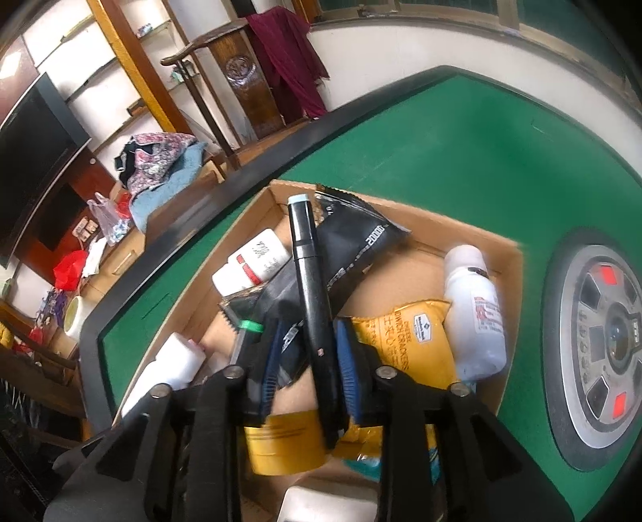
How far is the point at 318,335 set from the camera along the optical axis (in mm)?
115

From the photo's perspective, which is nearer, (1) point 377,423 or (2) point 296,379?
(1) point 377,423

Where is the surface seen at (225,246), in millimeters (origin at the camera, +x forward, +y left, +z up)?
(188, 66, 14)

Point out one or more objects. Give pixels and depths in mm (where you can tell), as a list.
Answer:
- cardboard box [474, 236]: 127 mm
- round control hub [602, 340]
- pale-capped marker [310, 289]: 123 mm

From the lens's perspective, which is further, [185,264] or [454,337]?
[185,264]

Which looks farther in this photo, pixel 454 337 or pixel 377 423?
pixel 454 337

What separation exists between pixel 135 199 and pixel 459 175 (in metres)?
1.50

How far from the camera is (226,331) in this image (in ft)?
0.57

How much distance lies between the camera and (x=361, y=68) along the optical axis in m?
1.10

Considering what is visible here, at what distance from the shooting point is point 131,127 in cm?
110.2

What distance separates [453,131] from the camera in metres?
0.23

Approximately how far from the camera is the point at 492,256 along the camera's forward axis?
126 mm

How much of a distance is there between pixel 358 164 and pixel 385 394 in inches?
8.86

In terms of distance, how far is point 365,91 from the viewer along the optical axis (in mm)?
1229

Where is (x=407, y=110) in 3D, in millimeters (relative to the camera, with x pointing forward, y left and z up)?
(280, -140, 218)

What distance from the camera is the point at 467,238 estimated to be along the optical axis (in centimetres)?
13.1

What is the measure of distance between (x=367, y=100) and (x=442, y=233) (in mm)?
288

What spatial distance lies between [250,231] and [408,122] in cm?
24.4
